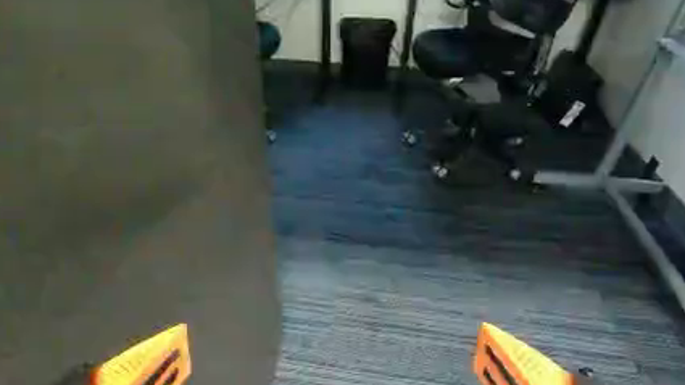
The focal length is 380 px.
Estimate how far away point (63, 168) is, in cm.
25.8
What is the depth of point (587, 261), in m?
1.416
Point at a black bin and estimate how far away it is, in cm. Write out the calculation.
Pixel: (368, 37)
Edge pixels: (342, 53), (389, 53)
Apparent size = 389 - 342 = 47 px
Real size ≈ 31.3 cm
Distance = focal length · real size / apparent size = 380 · 31.3 / 47 = 253.1 cm
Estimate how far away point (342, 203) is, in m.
1.681
